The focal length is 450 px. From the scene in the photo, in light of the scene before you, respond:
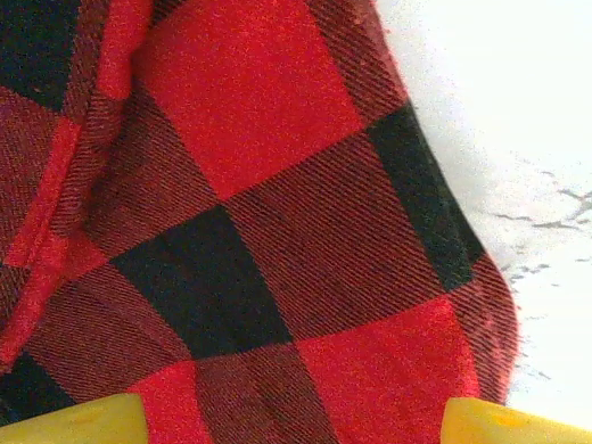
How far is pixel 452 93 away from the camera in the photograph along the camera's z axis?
0.103 meters

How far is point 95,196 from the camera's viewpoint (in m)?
0.121

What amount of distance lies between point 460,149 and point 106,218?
9.4 cm

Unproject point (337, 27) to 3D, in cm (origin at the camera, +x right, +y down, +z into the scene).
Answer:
(0.9, -4.1, 9.7)

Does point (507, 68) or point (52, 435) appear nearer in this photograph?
point (52, 435)

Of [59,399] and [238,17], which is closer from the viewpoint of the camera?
[238,17]

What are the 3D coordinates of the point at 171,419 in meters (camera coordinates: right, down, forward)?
(-0.040, 0.064, 0.141)

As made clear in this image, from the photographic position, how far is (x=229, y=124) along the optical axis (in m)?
0.110

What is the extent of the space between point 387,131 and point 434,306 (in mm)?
45

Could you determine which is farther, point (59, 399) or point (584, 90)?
point (59, 399)

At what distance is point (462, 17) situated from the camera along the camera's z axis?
97 mm

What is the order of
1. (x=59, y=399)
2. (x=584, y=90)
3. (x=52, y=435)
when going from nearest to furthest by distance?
(x=52, y=435), (x=584, y=90), (x=59, y=399)

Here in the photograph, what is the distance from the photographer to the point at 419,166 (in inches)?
4.07

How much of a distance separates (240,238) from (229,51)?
0.149 ft

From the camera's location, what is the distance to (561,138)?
103 mm

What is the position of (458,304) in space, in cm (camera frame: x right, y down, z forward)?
(4.0, 2.0, 11.0)

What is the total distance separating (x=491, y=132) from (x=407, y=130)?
0.068 feet

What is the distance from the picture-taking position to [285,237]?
114 mm

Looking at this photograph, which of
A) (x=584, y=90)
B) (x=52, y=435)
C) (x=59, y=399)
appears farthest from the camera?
(x=59, y=399)

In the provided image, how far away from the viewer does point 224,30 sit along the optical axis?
10.3 cm

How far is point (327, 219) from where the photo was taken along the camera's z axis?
0.362 ft
